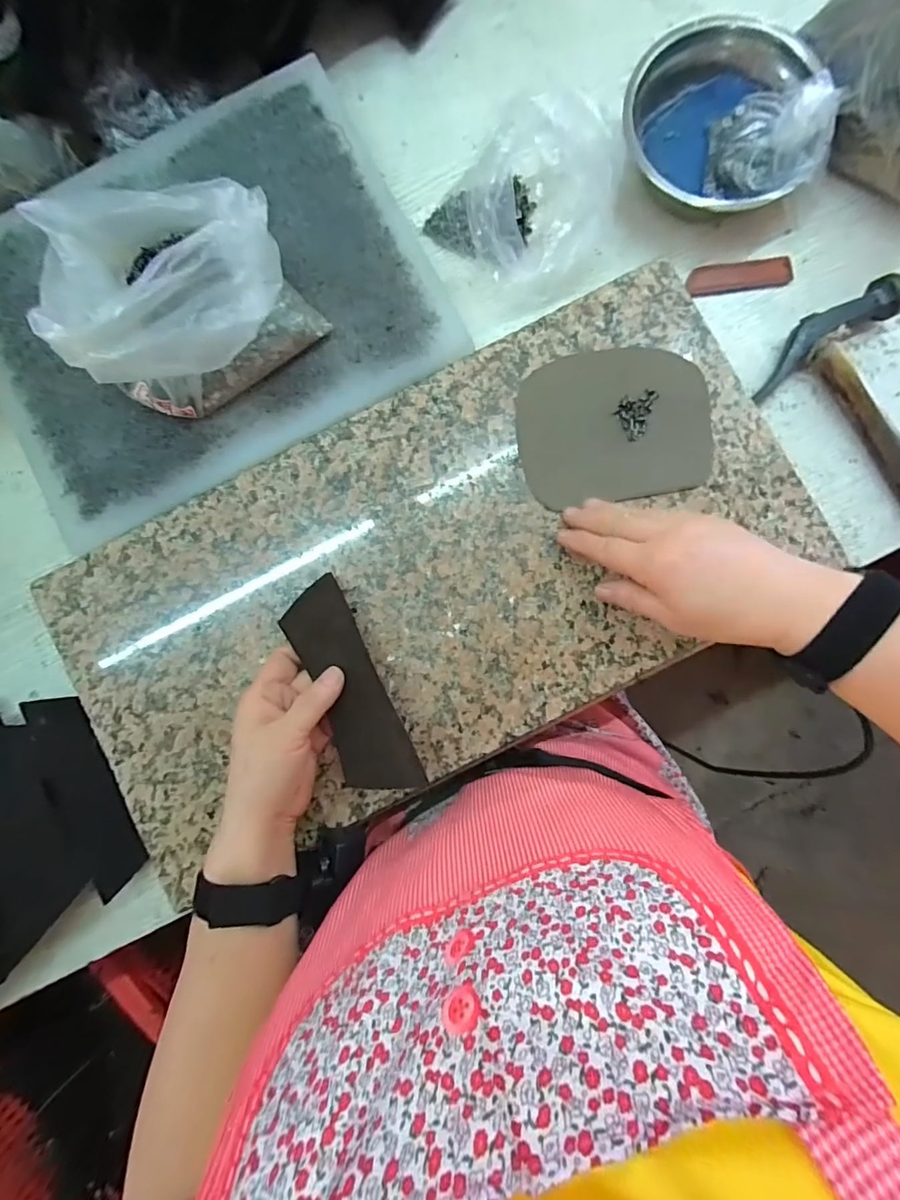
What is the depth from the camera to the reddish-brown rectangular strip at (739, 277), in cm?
40.5
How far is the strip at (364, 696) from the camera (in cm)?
33.9
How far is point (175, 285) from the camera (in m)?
0.272
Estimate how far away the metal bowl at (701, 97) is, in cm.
38.2
